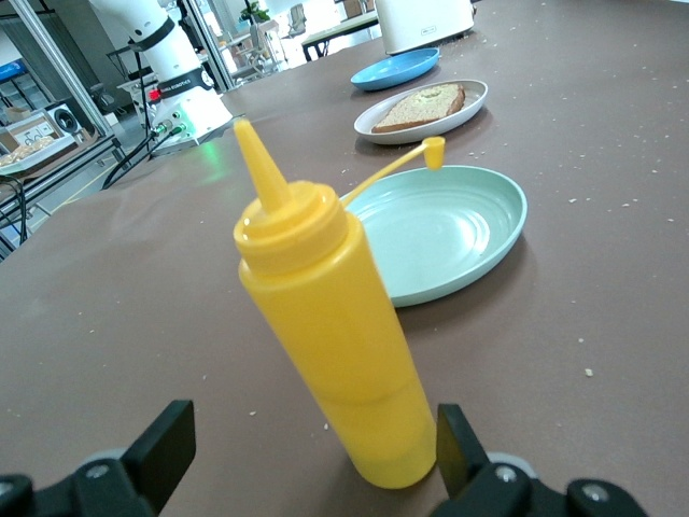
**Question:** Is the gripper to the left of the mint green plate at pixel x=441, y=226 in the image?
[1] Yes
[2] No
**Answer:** [1]

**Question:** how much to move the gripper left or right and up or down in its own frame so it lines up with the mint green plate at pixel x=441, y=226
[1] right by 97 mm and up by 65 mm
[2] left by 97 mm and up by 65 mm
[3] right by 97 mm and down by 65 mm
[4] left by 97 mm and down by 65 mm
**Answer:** [1]

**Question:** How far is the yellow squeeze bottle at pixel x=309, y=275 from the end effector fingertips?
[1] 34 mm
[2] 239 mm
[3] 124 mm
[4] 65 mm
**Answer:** [4]

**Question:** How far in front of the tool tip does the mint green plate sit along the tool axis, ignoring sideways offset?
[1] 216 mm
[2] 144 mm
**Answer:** [1]

